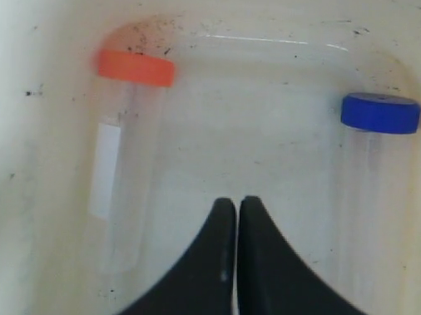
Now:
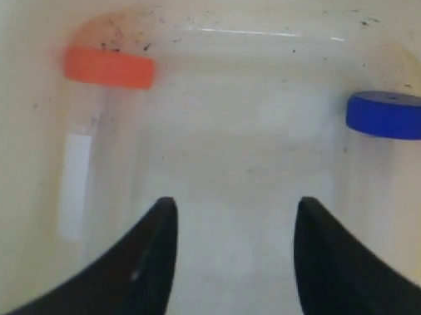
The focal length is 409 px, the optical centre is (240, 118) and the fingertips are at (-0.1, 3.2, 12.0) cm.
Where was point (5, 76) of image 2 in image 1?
[53, 72]
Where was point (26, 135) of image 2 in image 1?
[66, 124]
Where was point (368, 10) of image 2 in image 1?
[358, 20]
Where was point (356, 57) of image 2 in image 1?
[350, 62]
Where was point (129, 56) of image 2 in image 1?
[153, 58]
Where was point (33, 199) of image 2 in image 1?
[70, 180]
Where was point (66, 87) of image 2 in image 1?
[97, 85]
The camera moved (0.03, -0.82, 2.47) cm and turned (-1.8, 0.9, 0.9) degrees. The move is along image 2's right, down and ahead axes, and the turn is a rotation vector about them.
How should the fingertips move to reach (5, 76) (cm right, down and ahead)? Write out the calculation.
Same point in image 1: (53, 72)
Lens distortion: small
With the camera's turn undone = (53, 72) rotated by (1.8, -0.9, -0.9) degrees = (44, 62)
Shift in x = 44 - 5 = 39 px
Pixels from centre = 44 - 240 = -196 px
Depth = (focal length × move right - pixels from centre × move ahead) / shift = (409 × 0.03 - (-196) × 2.47) / 39 = (12.27 - (-484.12)) / 39 = 496.39 / 39 = 12.7 cm
Right of the camera = (x - centre x) × depth / focal length = (5 - 240) × 12.7 / 409 = -7.3 cm
Down from the camera = (y - centre y) × depth / focal length = (76 - 118) × 12.7 / 409 = -1.3 cm
Offset = (right, down, depth) - fingertips = (-7.3, -1.3, 12.7) - (-0.1, 3.2, 12.0) = (-7.2, -4.5, 0.7) cm
Between the fingers? no
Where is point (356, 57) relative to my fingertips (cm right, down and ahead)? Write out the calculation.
Same point in image 1: (350, 62)
Lens distortion: small
With the camera's turn undone = (350, 62) rotated by (1.8, -0.9, -0.9) degrees = (343, 47)
Shift in x = 343 - 356 = -13 px
Pixels from centre = 343 - 240 = 103 px
Depth = (focal length × move right - pixels from centre × move ahead) / shift = (409 × 0.03 - 103 × 2.47) / (-13) = (12.27 - 254.41) / (-13) = -242.14 / (-13) = 18.6 cm
Right of the camera = (x - centre x) × depth / focal length = (356 - 240) × 18.6 / 409 = 5.3 cm
Down from the camera = (y - centre y) × depth / focal length = (57 - 118) × 18.6 / 409 = -2.8 cm
Offset = (right, down, depth) - fingertips = (5.3, -2.8, 18.6) - (-0.1, 3.2, 12.0) = (5.4, -6.0, 6.6) cm
Between the fingers? no
